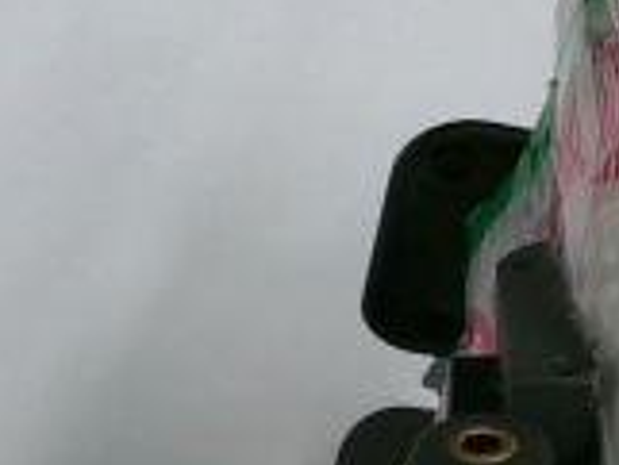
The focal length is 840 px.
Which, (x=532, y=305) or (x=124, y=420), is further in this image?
(x=124, y=420)

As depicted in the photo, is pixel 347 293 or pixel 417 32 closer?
pixel 347 293

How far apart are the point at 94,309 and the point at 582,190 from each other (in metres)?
0.246

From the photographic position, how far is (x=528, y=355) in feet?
0.278

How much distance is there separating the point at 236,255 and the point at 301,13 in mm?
128

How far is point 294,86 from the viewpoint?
373 mm

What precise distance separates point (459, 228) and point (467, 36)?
0.773ft

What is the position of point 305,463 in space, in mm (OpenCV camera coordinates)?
(0, 79, 292)

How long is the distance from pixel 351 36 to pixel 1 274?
0.578ft

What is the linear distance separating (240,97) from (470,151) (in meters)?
0.212

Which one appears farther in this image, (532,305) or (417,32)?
(417,32)

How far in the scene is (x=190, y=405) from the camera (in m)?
0.301

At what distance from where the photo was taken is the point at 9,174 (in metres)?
0.343

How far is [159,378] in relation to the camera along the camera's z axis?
0.305 m

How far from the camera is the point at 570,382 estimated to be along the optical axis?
0.080 meters

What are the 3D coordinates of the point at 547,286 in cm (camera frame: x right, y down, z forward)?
(3.0, 0.7, 10.1)

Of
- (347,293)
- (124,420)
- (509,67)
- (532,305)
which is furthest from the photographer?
(509,67)

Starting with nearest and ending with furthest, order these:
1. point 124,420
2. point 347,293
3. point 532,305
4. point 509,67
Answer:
point 532,305 → point 124,420 → point 347,293 → point 509,67

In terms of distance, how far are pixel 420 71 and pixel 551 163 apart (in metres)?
0.273

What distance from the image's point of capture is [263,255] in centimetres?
33.1

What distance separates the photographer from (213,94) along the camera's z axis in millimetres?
369

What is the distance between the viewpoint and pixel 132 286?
323mm

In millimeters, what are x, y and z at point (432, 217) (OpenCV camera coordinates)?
(27, -3, 180)
